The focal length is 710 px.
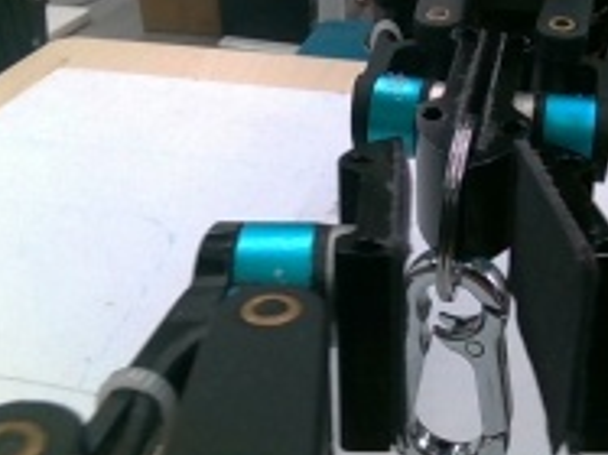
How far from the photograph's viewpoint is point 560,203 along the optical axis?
0.265ft

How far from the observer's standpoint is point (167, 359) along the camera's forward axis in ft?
0.244

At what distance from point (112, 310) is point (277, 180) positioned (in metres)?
0.143

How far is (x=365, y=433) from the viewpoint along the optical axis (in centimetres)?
8.8

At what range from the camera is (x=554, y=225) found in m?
0.080

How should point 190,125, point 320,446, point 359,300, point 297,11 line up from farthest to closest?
point 297,11 > point 190,125 > point 359,300 > point 320,446

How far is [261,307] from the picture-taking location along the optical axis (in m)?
0.075

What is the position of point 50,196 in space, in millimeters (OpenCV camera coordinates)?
(-158, -21, 469)

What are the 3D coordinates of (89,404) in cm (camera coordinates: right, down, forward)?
(-9.3, 7.7, 33.2)

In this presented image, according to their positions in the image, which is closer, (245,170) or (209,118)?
(245,170)

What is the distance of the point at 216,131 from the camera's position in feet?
1.742

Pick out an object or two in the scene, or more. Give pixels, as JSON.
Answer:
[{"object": "carabiner clip", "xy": [453, 368]}]

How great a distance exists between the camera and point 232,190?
46.6cm

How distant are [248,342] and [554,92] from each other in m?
0.094

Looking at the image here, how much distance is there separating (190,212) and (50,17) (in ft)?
7.512

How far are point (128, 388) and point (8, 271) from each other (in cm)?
36.7

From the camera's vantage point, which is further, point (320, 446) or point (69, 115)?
point (69, 115)

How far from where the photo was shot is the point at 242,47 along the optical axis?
7.336 feet
